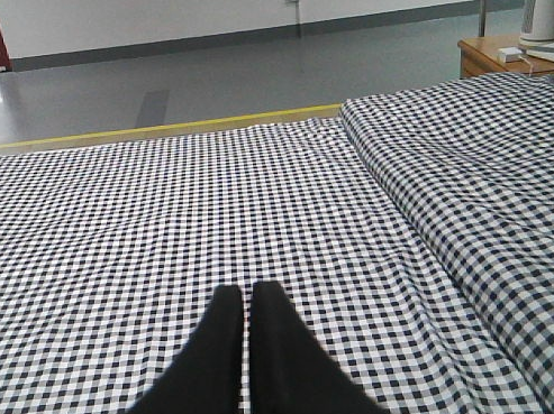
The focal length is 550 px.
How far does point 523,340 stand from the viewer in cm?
65.8

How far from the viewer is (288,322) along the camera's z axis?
0.100 meters

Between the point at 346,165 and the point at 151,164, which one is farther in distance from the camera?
the point at 151,164

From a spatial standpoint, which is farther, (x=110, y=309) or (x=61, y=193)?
(x=61, y=193)

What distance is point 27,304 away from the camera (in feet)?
2.852

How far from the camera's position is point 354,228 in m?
0.981

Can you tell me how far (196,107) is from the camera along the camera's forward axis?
3.199 meters

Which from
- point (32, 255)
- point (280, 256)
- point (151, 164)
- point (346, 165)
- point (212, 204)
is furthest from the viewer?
point (151, 164)

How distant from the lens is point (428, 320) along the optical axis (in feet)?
2.441

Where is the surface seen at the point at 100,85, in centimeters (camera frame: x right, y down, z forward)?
(-122.9, -84.5, 380.1)

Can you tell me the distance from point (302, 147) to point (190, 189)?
11.66 inches

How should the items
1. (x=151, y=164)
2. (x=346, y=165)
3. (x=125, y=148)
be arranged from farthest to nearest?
(x=125, y=148)
(x=151, y=164)
(x=346, y=165)

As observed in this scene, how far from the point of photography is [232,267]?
0.910 meters

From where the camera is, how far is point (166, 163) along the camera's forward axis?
1312 mm

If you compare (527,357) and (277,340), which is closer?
(277,340)

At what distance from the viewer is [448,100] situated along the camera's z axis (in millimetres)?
1272

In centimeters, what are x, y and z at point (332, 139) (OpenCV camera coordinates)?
(13.1, -16.1, 133.2)

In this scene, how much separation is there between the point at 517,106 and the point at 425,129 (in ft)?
0.621

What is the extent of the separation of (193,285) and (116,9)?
388.4 centimetres

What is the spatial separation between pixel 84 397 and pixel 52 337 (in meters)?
0.142

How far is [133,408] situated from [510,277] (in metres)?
0.712

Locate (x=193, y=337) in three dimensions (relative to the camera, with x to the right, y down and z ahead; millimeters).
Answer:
(-14, 22, 93)

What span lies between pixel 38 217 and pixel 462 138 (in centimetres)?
87.3
